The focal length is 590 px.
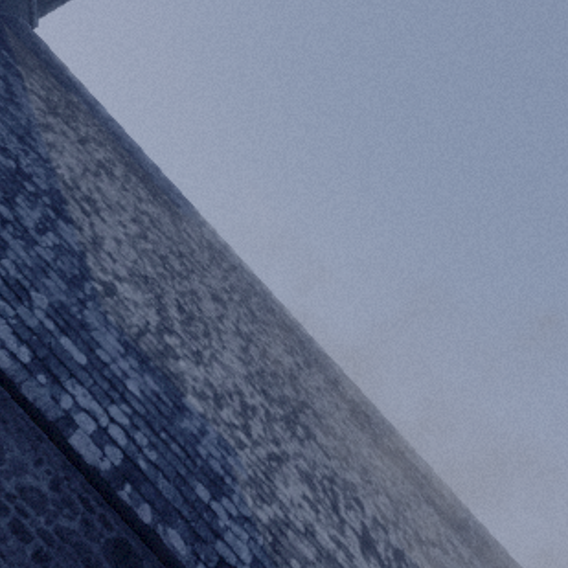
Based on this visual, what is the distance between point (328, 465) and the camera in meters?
12.7

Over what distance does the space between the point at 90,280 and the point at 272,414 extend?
15.3 feet

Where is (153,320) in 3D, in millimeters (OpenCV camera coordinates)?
(-2517, 685, 10948)

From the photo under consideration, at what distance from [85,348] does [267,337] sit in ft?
20.2

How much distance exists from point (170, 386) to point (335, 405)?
6188 mm

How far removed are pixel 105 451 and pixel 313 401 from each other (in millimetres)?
6977

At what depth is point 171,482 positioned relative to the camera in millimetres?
8675

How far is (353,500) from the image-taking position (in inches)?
496

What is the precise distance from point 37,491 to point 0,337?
6.97 ft

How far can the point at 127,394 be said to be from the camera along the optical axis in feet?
29.9

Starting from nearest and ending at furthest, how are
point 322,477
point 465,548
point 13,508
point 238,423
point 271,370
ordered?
point 13,508
point 238,423
point 322,477
point 271,370
point 465,548

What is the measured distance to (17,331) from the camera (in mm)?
8133

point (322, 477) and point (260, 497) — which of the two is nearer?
point (260, 497)

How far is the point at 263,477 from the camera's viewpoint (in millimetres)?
10525

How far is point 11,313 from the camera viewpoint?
27.1ft

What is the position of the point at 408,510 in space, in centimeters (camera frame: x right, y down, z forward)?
(286, 534, 1459)

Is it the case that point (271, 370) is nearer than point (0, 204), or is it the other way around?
point (0, 204)

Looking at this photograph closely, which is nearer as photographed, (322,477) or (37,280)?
(37,280)

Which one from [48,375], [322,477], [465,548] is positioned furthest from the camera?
[465,548]

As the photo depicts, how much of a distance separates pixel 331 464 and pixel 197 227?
22.6ft

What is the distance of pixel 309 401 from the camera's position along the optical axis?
14.1m

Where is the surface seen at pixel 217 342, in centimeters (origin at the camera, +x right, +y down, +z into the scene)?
(-145, 122, 1230)

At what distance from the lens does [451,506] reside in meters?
16.6
